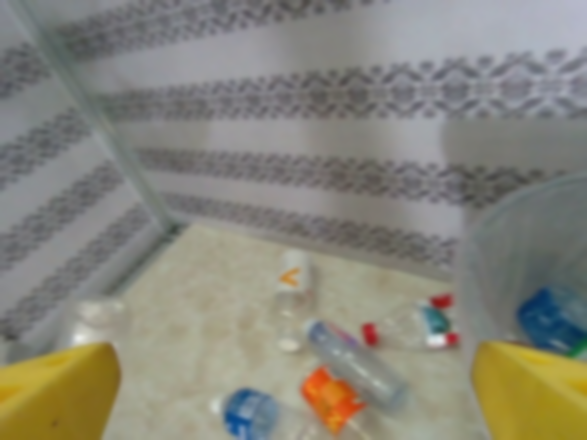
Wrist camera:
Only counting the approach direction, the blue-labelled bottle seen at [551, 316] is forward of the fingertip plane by 22 cm.
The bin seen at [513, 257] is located 34 cm from the end effector's fingertips.
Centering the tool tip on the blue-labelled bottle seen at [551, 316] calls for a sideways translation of 27 cm to the right.
